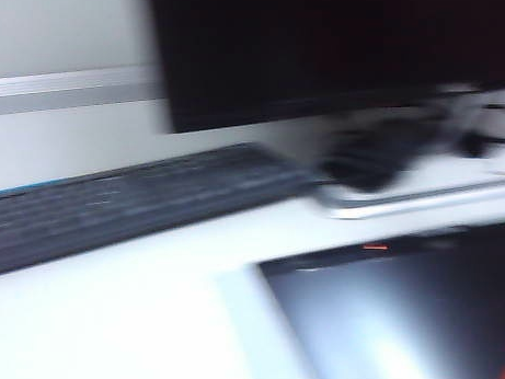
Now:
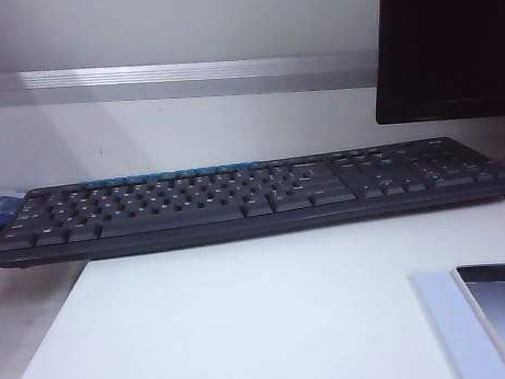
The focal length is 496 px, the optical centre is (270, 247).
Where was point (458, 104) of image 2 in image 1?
[243, 112]
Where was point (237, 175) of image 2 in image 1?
[41, 194]
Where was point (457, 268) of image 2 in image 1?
[255, 264]
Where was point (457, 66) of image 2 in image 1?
[235, 78]
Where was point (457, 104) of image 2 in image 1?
[242, 112]
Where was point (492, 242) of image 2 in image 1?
[288, 235]
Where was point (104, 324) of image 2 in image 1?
out of view
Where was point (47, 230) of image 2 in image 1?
out of view
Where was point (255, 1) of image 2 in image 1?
[40, 14]
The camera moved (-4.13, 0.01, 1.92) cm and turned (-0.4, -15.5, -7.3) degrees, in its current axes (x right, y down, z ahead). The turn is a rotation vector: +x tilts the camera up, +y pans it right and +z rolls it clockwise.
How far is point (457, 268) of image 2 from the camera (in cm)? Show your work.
Same point in image 1: (255, 264)
Lens distortion: small
Without the rotation = (255, 264) rotated by (0.4, 15.5, 7.3) degrees = (389, 268)
Shift in x = 389 − 457 = -68 px
Pixels from centre = 389 − 270 = 119 px
Depth = (focal length × move right − pixels from centre × move ahead) ÷ shift = (496 × (-4.13) − 119 × 1.92) ÷ (-68) = (-2048.48 − 228.48) ÷ (-68) = -2276.96 ÷ (-68) = 33.5 cm
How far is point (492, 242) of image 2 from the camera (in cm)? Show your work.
Same point in image 1: (288, 235)
Lens distortion: small
Without the rotation = (288, 235) rotated by (0.4, 15.5, 7.3) degrees = (428, 242)
Shift in x = 428 − 492 = -64 px
Pixels from centre = 428 − 270 = 158 px
Depth = (focal length × move right − pixels from centre × move ahead) ÷ shift = (496 × (-4.13) − 158 × 1.92) ÷ (-64) = (-2048.48 − 303.36) ÷ (-64) = -2351.84 ÷ (-64) = 36.7 cm
